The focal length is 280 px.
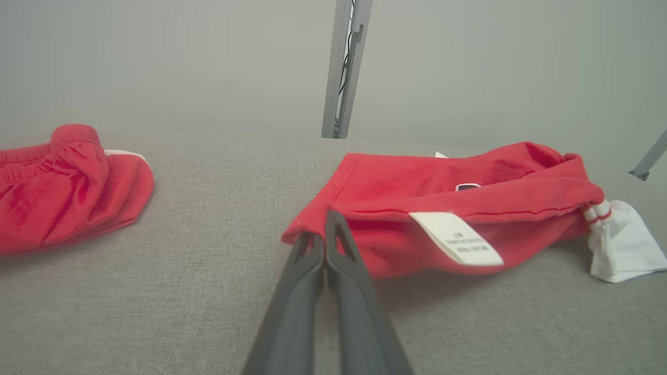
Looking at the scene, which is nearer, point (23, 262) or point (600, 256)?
point (23, 262)

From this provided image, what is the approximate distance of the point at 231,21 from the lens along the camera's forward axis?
0.532m

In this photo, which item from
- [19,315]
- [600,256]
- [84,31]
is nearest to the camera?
[19,315]

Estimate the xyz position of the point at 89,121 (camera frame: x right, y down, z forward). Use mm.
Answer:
(-543, -146, 597)

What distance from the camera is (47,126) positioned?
1.926 ft

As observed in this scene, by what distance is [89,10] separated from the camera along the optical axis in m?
0.480

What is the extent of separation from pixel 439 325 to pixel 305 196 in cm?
15.2

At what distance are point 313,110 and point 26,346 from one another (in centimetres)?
59.8

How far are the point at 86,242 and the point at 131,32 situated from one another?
51.0 cm

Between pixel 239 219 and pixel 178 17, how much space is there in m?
0.498

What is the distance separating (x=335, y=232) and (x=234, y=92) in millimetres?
609

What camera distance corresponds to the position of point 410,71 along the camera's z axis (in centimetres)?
64.4

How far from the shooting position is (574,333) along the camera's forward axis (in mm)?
191

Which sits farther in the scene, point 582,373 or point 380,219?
point 582,373

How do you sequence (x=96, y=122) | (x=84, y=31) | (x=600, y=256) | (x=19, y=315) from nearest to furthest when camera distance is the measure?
(x=19, y=315) < (x=600, y=256) < (x=84, y=31) < (x=96, y=122)

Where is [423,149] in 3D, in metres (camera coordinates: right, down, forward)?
(0.135, -0.057, 0.423)

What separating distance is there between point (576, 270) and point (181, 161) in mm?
390

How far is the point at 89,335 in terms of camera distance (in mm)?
150

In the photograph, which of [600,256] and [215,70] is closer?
[600,256]

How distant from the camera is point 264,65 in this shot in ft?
1.928

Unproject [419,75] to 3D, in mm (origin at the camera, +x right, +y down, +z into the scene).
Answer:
(199, -261, 650)

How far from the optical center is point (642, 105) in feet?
2.489

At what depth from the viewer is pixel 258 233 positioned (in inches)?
8.79
